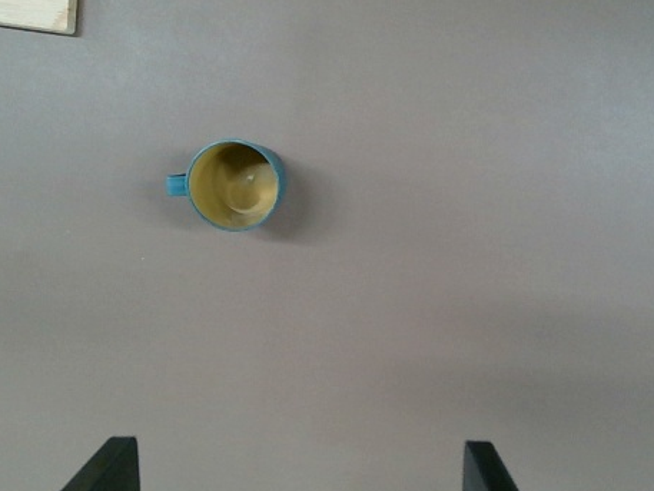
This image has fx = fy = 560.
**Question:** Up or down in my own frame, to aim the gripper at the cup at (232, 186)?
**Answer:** Up

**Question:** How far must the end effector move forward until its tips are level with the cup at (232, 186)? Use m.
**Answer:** 0.427m

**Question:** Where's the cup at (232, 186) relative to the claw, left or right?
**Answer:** Left

